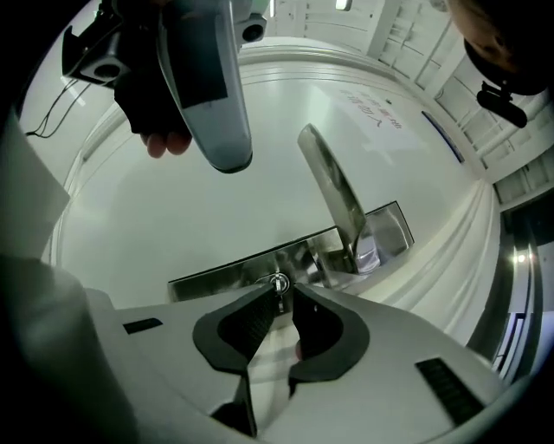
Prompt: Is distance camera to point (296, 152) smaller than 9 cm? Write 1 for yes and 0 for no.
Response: 0

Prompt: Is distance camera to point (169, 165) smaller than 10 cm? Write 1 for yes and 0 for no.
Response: 0

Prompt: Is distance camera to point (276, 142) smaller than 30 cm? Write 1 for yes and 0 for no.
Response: 1

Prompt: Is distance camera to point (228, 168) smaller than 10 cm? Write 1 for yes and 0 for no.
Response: 1

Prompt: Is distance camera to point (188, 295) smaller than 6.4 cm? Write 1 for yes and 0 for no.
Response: 0

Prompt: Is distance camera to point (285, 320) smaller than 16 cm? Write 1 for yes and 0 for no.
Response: 1

